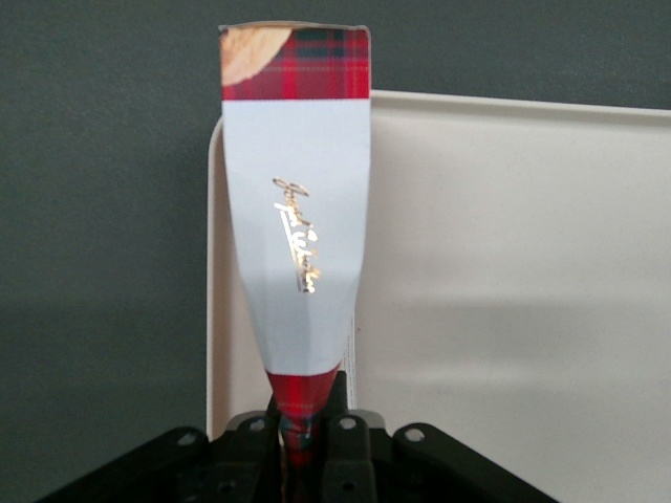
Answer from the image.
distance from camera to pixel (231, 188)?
Close to 103 mm.

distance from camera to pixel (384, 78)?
Close to 204 mm.

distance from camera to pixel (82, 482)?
Close to 93 mm.

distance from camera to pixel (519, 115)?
Close to 209 mm.

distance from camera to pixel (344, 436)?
Close to 110 mm.

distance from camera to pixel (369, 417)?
Close to 131 mm.

